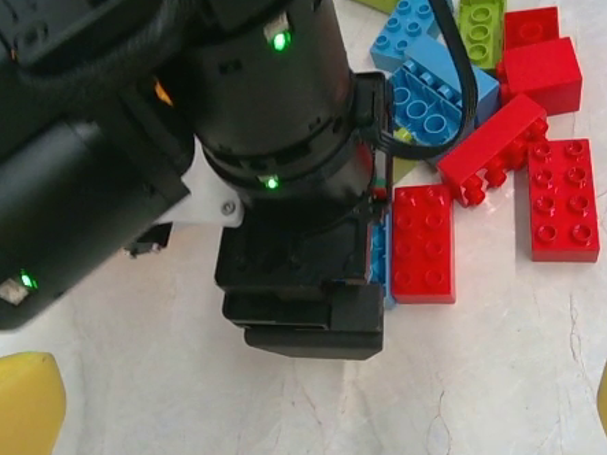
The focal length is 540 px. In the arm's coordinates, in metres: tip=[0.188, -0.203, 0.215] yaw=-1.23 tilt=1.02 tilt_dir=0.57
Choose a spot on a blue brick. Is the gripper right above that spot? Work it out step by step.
Blue brick: at (411, 19)
Going straight down, the gripper lands at: (472, 450)
Error right in the image ≈ -0.002 m
Error up in the image ≈ 0.264 m
Image right, in the arm's axes = (cos(yaw), sin(yaw)) = (cos(-1.23), sin(-1.23)) = (0.334, -0.942)
Image up, in the arm's axes = (-sin(yaw), cos(yaw)) = (0.942, 0.334)
Move = error right × image right + error up × image up = -0.002 × (0.334, -0.942) + 0.264 × (0.942, 0.334) = (0.248, 0.090) m
Goal = tip + move = (0.188, -0.203) + (0.248, 0.090) = (0.436, -0.113) m
Length of the move = √(0.248² + 0.090²) = 0.264 m
Lined up (within 0.02 m)? 0.264 ≥ 0.02, so no
